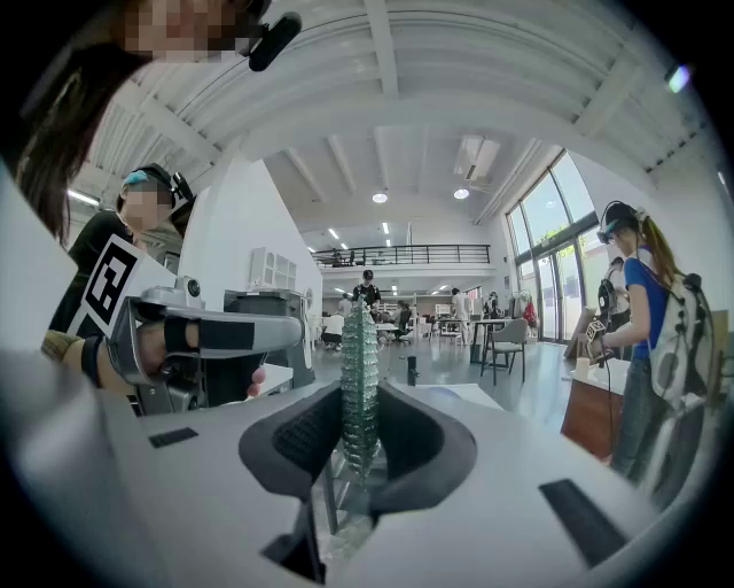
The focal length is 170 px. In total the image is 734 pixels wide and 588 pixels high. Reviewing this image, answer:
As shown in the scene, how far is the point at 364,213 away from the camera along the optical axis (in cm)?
644.1

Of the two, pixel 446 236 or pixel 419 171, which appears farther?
pixel 446 236

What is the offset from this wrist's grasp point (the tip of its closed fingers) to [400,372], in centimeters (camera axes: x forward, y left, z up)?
(225.5, -55.7, -102.7)

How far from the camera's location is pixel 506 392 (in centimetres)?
139.4

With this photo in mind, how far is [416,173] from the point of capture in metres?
5.097

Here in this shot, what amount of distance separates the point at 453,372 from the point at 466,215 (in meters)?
6.342

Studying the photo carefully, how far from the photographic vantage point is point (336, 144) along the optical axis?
4.070 m

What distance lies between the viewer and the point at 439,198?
5.974 m

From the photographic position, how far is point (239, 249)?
209.7cm

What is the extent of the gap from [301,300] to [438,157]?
5.754 m

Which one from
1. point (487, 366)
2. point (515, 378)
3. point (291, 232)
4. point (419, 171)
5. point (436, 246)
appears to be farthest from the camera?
point (436, 246)

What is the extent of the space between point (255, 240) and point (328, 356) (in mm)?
2459

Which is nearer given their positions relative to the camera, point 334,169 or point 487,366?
point 487,366

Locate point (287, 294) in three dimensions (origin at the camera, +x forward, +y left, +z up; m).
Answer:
(1.408, 0.644, 0.030)

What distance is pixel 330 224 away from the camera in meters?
6.529

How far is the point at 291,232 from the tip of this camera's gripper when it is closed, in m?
4.034

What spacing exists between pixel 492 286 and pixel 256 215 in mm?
7430

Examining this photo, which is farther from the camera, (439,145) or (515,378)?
(439,145)

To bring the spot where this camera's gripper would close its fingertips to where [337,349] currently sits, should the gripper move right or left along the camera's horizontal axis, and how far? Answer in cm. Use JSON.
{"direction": "left", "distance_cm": 56.8}

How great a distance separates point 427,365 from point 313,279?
3.440m

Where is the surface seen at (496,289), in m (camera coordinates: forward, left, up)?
(5.421, -4.875, 0.295)

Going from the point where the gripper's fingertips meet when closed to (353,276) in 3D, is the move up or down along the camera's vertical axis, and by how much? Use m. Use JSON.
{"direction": "up", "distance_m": 0.855}

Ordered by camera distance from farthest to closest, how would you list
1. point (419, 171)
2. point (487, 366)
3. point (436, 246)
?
point (436, 246) → point (419, 171) → point (487, 366)

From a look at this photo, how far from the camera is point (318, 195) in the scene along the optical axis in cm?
602.4

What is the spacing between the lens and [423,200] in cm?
613.3

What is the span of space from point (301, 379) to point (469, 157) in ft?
18.885

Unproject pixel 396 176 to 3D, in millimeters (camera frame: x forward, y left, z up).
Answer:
(5344, -1186, 4316)
